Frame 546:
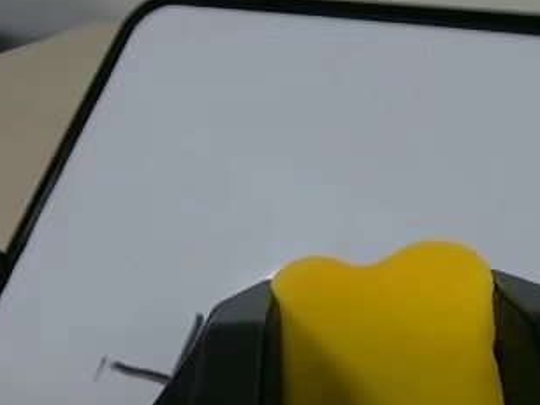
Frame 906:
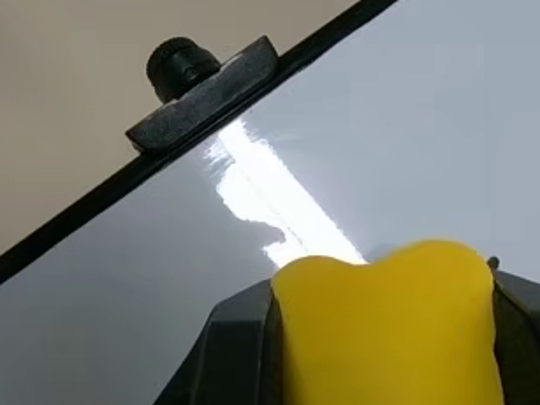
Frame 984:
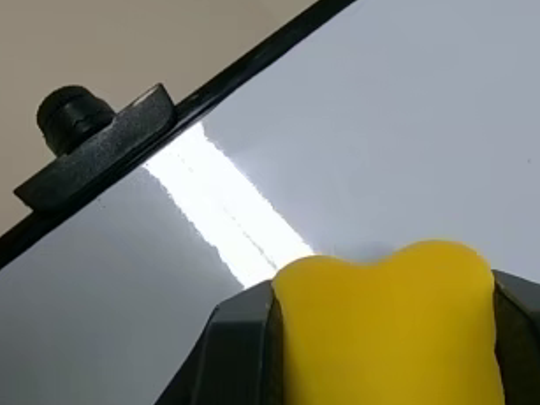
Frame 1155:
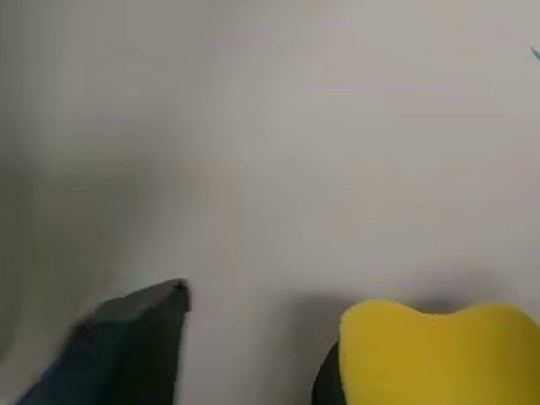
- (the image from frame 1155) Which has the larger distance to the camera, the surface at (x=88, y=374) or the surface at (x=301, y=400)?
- the surface at (x=301, y=400)
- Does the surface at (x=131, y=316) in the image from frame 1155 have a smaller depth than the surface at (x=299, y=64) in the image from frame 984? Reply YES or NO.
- YES
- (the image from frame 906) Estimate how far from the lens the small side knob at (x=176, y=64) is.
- ~0.133m
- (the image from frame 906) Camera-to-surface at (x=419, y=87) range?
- ~0.129m
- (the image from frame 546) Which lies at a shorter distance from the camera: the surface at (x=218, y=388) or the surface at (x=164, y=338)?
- the surface at (x=218, y=388)
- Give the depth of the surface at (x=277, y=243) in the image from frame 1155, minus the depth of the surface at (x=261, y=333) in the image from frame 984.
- 0.049m
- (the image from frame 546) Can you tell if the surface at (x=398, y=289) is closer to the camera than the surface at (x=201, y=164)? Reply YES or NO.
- YES
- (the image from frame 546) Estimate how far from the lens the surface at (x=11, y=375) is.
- ~0.148m
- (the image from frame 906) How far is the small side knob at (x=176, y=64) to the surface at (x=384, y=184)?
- ~0.045m
